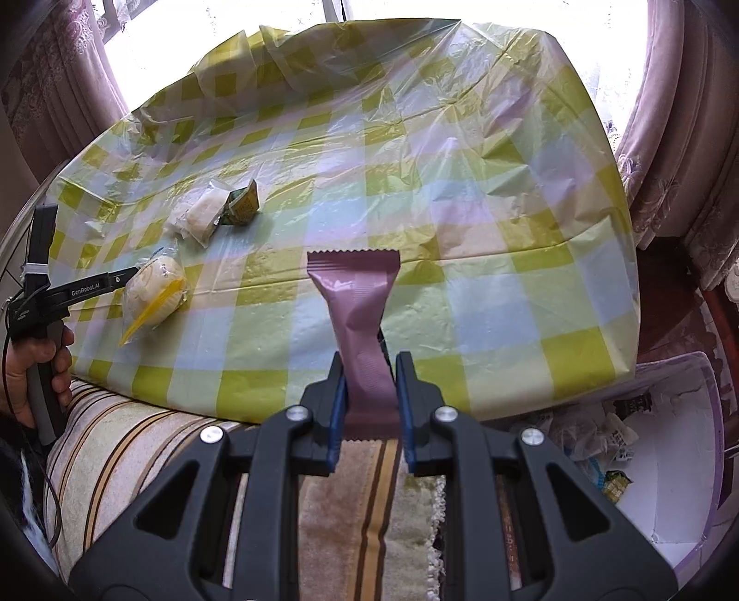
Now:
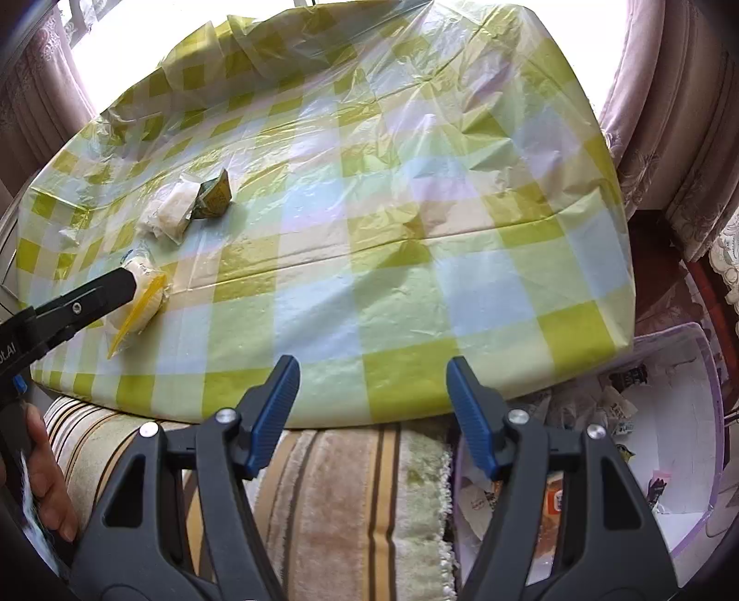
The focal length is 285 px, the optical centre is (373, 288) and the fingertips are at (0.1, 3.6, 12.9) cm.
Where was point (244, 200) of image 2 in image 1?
[271, 211]
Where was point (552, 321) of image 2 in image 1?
[556, 345]
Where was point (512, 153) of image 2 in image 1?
[529, 180]
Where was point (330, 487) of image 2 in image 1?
[331, 485]
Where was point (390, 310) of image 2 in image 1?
[402, 326]
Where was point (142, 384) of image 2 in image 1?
[159, 376]
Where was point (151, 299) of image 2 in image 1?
[170, 297]
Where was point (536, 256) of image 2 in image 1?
[545, 281]
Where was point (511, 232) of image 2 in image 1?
[523, 257]
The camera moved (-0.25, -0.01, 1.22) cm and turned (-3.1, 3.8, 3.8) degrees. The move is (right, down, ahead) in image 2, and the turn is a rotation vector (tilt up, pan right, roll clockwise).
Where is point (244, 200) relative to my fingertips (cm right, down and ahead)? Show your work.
In image 1: (271, 211)
Lens distortion: too large to triangulate
Estimated depth ≈ 25.5 cm
Right of the camera ≈ -12.9 cm
Down from the camera ≈ -8.8 cm
Offset = (right, down, depth) − fingertips = (-12.9, -8.8, 25.5) − (0.1, 3.6, 12.9) = (-13.0, -12.4, 12.6) cm
Is that point where the fingertips would close? no
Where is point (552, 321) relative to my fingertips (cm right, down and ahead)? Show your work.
In image 1: (556, 345)
Lens distortion: too large to triangulate
Estimated depth ≈ 15.7 cm
Right of the camera ≈ 11.6 cm
Down from the camera ≈ 2.2 cm
Offset = (right, down, depth) − fingertips = (11.6, 2.2, 15.7) − (0.1, 3.6, 12.9) = (11.5, -1.4, 2.8) cm
Is that point where the fingertips would close? no
